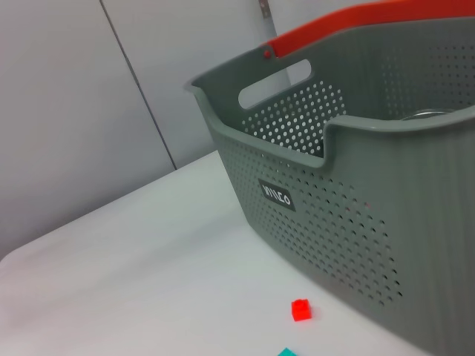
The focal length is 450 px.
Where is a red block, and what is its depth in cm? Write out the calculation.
Pixel: (300, 307)
Edges: (299, 300), (303, 319)
Size in pixels = sqrt((303 - 299)^2 + (319 - 300)^2) = 19 px
Physical size: about 1.7 cm
Distance = focal length * physical size / size in pixels = 450 * 1.7 / 19 = 40.3 cm
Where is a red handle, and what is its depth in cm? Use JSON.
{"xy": [295, 42], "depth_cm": 55.2}
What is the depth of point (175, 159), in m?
0.840
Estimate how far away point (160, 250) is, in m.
0.583
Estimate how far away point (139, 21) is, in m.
0.741
